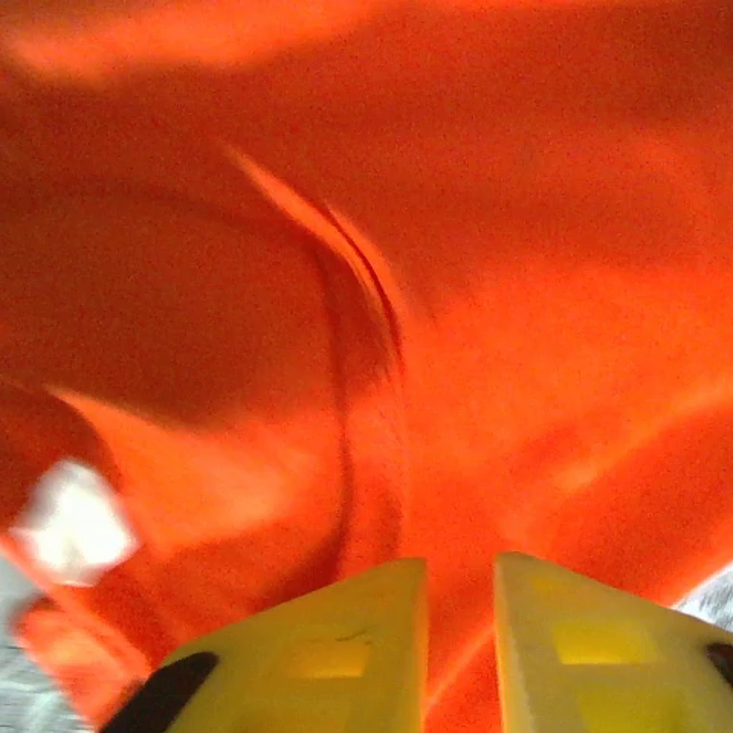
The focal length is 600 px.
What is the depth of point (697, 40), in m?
0.175
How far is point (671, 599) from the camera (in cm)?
20.0
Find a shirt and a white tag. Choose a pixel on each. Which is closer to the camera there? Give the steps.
Shirt: at (568, 275), depth ≈ 16.8 cm
White tag: at (75, 521), depth ≈ 13.8 cm
Depths: 13.8 < 16.8
Closer: white tag
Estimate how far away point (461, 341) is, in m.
0.161
